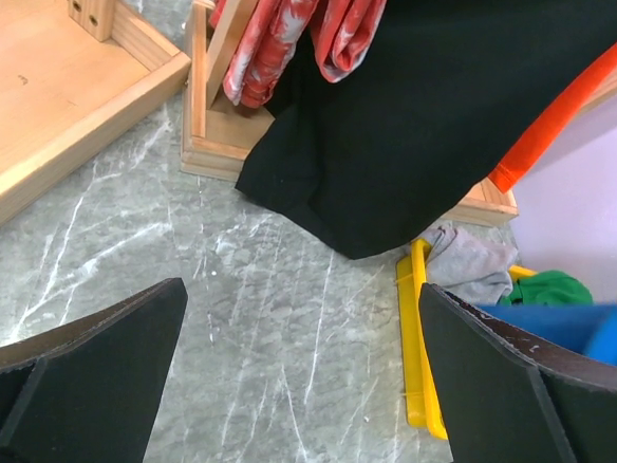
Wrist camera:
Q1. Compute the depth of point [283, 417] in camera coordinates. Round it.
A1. Roughly 43 cm from the viewpoint.

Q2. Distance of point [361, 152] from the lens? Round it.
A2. Around 41 cm.

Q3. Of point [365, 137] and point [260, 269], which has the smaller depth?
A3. The nearer one is point [365, 137].

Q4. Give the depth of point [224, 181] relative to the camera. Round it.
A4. Estimated at 51 cm.

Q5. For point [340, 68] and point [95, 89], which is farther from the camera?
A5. Point [95, 89] is farther.

